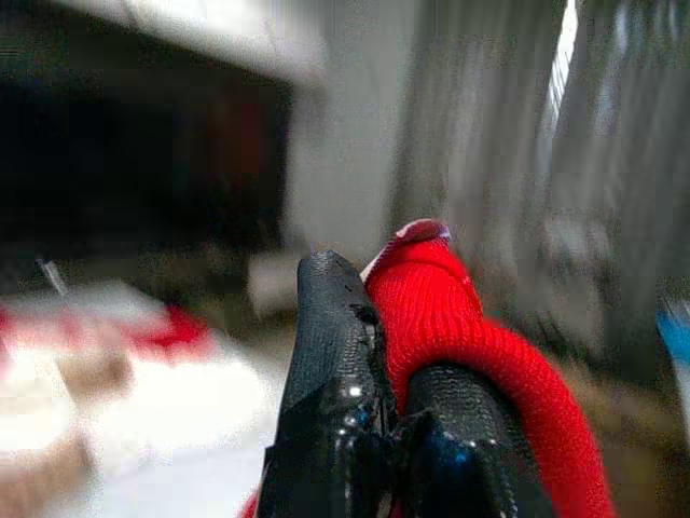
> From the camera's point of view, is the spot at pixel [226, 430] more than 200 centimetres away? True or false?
False
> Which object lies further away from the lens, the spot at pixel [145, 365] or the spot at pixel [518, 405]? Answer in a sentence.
For the spot at pixel [145, 365] versus the spot at pixel [518, 405], the deeper object is the spot at pixel [145, 365].
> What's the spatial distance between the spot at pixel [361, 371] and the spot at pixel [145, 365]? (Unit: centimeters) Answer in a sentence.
The distance of the spot at pixel [361, 371] from the spot at pixel [145, 365] is about 89.1 centimetres.
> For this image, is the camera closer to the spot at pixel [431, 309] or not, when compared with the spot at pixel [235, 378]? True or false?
True
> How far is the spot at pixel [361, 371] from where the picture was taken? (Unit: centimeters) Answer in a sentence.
The distance between the camera and the spot at pixel [361, 371] comes out to 5.9 centimetres.
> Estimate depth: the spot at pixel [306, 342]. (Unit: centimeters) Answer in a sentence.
The image puts the spot at pixel [306, 342] at a depth of 6.6 centimetres.
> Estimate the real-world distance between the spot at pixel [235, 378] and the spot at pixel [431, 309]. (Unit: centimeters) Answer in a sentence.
Taking depth into account, the spot at pixel [235, 378] and the spot at pixel [431, 309] are 87.9 centimetres apart.
